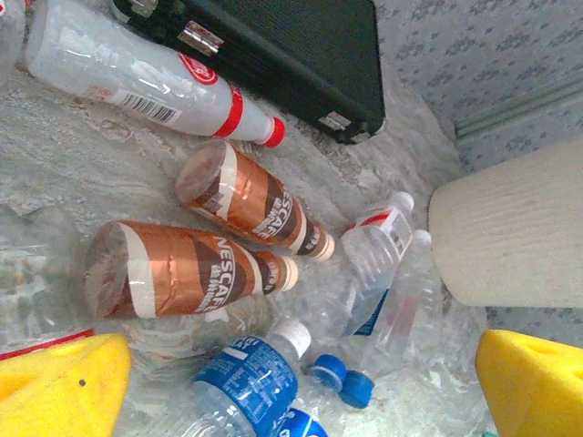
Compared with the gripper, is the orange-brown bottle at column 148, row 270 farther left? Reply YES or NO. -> YES
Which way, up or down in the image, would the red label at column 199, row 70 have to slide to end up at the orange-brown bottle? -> Down
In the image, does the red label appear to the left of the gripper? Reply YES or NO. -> YES
